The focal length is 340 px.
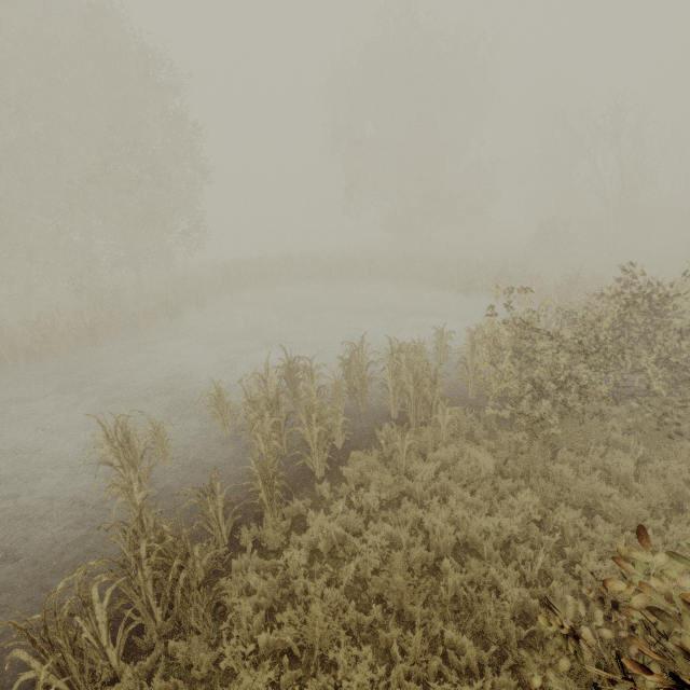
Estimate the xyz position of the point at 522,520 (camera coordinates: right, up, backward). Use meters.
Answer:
(2.79, -2.76, -5.43)

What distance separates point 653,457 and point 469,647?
568cm

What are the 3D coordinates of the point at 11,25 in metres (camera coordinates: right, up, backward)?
(-15.48, 14.82, -16.00)

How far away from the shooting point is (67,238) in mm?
19000

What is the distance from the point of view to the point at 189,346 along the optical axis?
14.9 meters

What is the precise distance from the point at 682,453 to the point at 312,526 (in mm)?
6772

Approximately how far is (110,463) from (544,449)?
28.3 ft

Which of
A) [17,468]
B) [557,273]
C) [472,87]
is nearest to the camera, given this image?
[17,468]

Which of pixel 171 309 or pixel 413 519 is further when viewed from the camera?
pixel 171 309

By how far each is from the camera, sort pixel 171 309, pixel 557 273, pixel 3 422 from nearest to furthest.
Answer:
pixel 3 422, pixel 171 309, pixel 557 273

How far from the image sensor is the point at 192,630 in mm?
4672

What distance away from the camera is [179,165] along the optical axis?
19859mm

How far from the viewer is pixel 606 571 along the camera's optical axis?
471 centimetres

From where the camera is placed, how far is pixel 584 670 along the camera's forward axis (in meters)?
3.00

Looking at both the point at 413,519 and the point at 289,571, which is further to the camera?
the point at 413,519

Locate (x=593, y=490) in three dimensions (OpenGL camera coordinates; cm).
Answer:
(435, -254, -604)

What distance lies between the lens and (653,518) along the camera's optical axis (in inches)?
228

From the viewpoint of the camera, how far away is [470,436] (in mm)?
8062

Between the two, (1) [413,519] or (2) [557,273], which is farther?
(2) [557,273]

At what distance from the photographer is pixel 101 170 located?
1642 cm

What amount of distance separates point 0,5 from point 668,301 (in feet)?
89.2

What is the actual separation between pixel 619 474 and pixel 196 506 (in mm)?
7987

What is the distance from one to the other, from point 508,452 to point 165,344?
14.1 m
